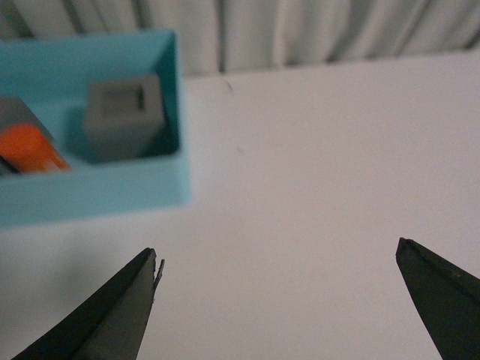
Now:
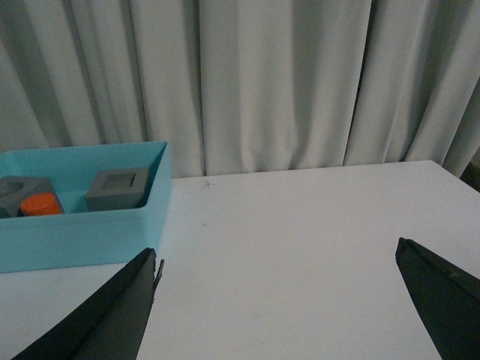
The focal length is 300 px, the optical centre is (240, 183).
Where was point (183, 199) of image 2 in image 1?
[202, 111]
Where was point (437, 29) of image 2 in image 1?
out of view
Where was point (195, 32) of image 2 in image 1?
out of view
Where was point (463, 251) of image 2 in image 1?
out of view
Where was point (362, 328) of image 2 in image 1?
hidden
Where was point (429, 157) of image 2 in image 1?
out of view
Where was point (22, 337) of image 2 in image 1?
hidden
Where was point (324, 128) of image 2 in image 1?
[389, 5]
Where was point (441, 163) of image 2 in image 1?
out of view
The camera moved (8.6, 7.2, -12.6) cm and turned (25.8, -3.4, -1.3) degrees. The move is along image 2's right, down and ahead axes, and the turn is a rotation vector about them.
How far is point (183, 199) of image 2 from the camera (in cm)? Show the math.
Match in image 1: (202, 111)
Lens distortion: small
Corrected for the turn = (202, 111) rotated by (-25.8, 3.4, 1.3) degrees = (220, 248)
Shift in y = 248 - 199 = 49 px
Pixels from centre = 248 - 183 = 65 px
Depth = (focal length * move down - pixels from centre * move ahead) / shift = (300 * 7.2 - 65 * (-12.6)) / 49 = (2160 - (-819)) / 49 = 2979 / 49 = 60.8 cm
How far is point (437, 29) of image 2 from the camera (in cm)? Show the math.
Match in image 1: out of view, so can't triangulate
Depth ≈ 57.4 cm
